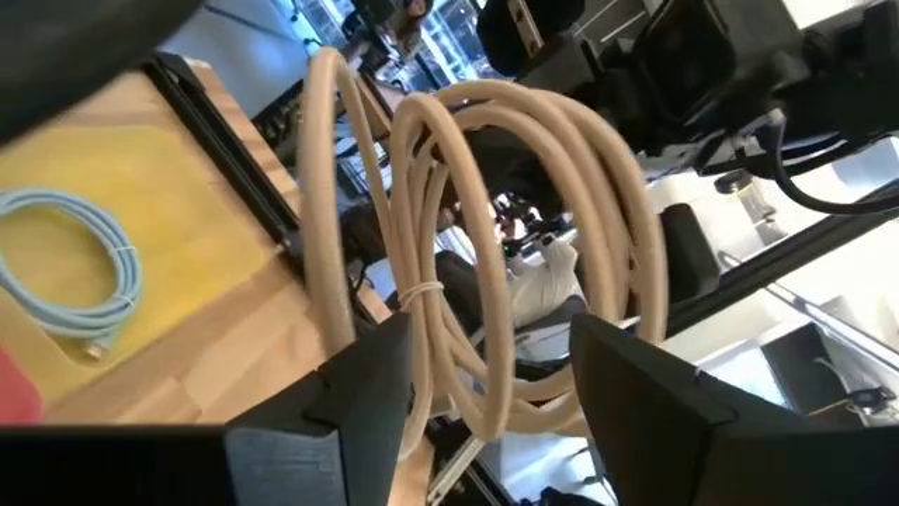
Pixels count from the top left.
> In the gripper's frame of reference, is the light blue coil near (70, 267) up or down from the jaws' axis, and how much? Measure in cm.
Move 8.5 cm down.
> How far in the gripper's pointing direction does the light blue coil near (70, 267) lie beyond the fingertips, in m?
About 0.264 m along the axis.
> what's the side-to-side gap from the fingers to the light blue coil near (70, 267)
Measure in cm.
About 34.0 cm to the left, I think.
